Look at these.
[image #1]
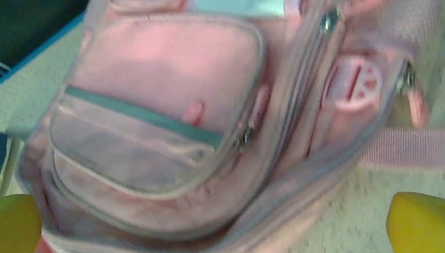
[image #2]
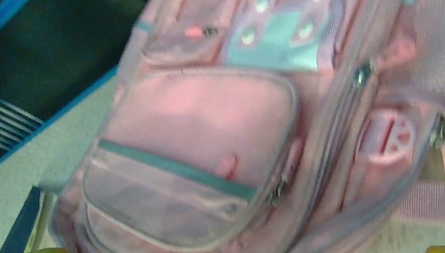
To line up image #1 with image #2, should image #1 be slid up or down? down
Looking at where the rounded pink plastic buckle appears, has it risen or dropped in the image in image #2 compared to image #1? dropped
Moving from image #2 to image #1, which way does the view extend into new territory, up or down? down
